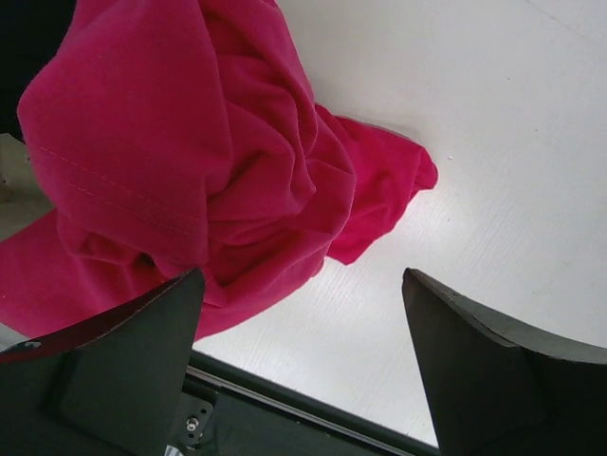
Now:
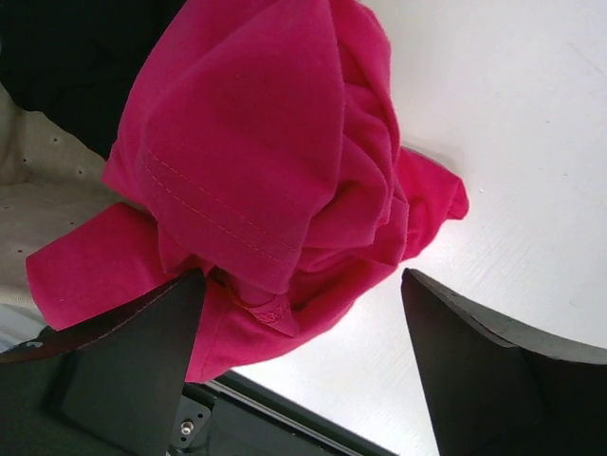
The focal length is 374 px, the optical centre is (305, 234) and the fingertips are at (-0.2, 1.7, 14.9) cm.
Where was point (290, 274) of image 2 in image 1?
[204, 245]
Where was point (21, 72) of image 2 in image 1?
out of view
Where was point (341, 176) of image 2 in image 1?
[238, 145]
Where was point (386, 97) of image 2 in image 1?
[282, 65]
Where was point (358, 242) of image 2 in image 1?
[277, 211]
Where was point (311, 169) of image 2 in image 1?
[198, 140]
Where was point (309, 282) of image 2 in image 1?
[240, 256]
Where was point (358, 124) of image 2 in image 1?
[254, 95]
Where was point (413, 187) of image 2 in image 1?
[377, 161]
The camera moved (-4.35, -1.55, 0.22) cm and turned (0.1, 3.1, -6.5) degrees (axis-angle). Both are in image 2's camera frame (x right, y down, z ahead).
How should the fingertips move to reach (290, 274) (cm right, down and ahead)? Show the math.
In image 1: (204, 245)
Lens distortion: small
Corrected for the turn = (204, 245) rotated by (-0.1, -3.1, 6.5) degrees = (181, 233)
Shift in x = 181 − 290 = -109 px
Pixels from centre = 181 − 305 = -124 px
Depth = (focal length × move right − pixels from centre × move ahead) ÷ shift = (374 × (-4.35) − (-124) × 0.22) ÷ (-109) = (-1626.9 − (-27.28)) ÷ (-109) = -1599.62 ÷ (-109) = 14.7 cm
Right of the camera = (x − centre x) × depth ÷ focal length = (290 − 305) × 14.7 ÷ 374 = -0.6 cm
Down from the camera = (y − centre y) × depth ÷ focal length = (274 − 234) × 14.7 ÷ 374 = 1.6 cm
From the fingertips = (right, down, depth) − fingertips = (-0.6, 1.6, 14.7) − (-0.2, 1.7, 14.9) = (-0.4, -0.1, -0.2) cm
If I closed now, would that point be between the fingertips? yes
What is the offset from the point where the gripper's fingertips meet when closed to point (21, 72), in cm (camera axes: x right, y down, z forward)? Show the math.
In image 1: out of view, so can't triangulate
Depth by eye ≈ 25.4 cm
Right of the camera ≈ -19.6 cm
Down from the camera ≈ -11.1 cm
From the fingertips = (right, down, depth) − fingertips = (-19.6, -11.1, 25.4) − (-0.2, 1.7, 14.9) = (-19.4, -12.8, 10.5) cm
If I closed now, would that point be between the fingertips? no
